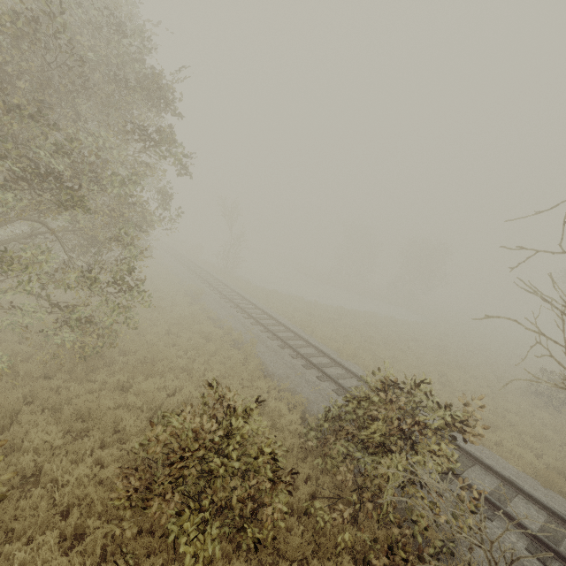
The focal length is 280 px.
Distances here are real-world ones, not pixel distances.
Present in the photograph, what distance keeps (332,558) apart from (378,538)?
38.0 inches

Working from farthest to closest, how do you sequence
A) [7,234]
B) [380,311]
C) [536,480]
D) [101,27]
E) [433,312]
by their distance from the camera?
[433,312] → [380,311] → [7,234] → [536,480] → [101,27]

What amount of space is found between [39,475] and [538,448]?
16385mm

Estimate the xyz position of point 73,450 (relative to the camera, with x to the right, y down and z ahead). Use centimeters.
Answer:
(-459, 368, 621)

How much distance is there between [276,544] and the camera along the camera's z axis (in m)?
5.41

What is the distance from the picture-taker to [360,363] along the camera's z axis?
15.6m

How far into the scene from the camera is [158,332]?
13281mm

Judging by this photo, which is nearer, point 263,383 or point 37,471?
point 37,471

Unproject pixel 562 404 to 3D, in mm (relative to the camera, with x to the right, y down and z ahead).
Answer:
(15790, 6882, 16016)

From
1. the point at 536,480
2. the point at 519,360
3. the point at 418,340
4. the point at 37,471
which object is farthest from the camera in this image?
the point at 519,360

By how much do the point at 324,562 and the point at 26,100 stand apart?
10.2 meters

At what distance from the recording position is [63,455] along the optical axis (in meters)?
6.34

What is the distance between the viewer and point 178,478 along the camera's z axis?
13.8 ft

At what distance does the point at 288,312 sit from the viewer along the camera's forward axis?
22375 millimetres

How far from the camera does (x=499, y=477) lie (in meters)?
8.20

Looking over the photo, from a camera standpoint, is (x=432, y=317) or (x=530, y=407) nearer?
(x=530, y=407)

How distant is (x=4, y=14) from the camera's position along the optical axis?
4.41 meters

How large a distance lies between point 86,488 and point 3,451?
8.01 ft

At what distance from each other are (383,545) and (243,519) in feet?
9.68

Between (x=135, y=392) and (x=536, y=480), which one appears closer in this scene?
(x=135, y=392)

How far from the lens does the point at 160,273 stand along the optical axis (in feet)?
81.2
